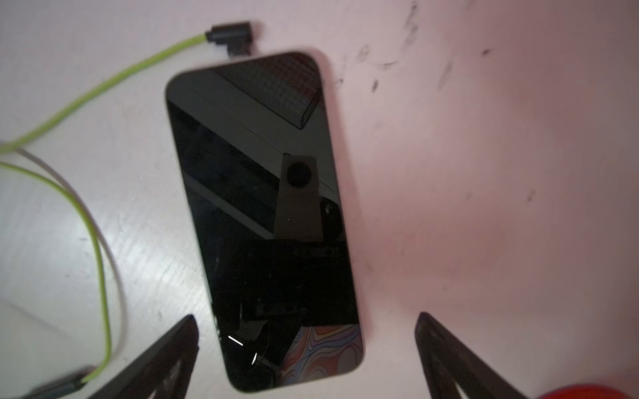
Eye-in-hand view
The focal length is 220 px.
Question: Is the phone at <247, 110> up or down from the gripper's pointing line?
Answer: Up

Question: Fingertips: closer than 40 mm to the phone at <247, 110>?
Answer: No

